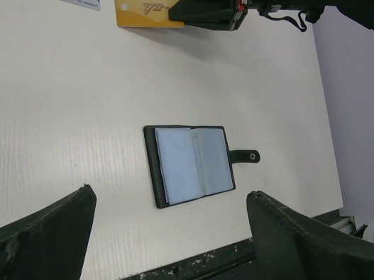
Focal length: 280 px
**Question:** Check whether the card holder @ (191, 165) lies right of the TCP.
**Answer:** Yes.

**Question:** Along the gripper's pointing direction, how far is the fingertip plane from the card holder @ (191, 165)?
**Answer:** Estimated 0.157 metres.

